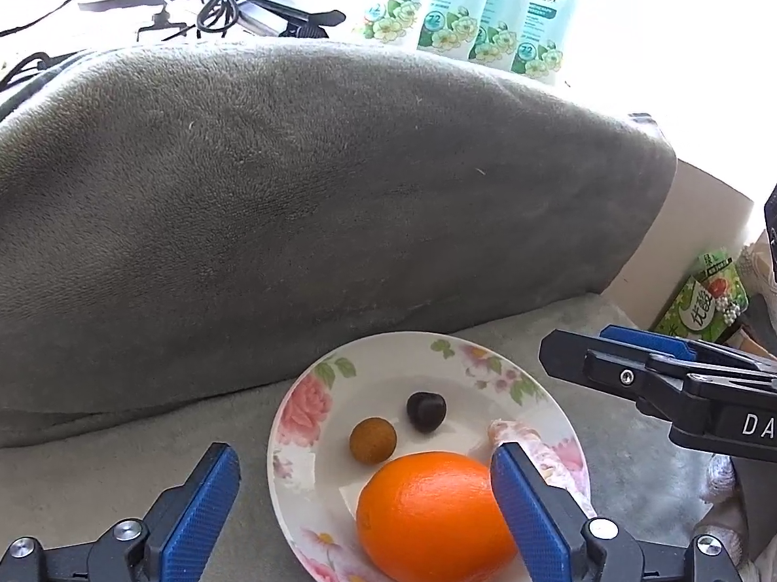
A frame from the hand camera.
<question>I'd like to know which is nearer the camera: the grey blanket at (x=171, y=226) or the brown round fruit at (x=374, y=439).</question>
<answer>the grey blanket</answer>
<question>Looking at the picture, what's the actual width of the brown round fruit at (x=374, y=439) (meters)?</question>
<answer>0.026 m</answer>
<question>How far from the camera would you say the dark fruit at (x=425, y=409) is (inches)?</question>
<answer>9.1 in</answer>
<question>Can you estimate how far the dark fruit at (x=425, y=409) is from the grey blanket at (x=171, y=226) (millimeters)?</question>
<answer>167 mm</answer>
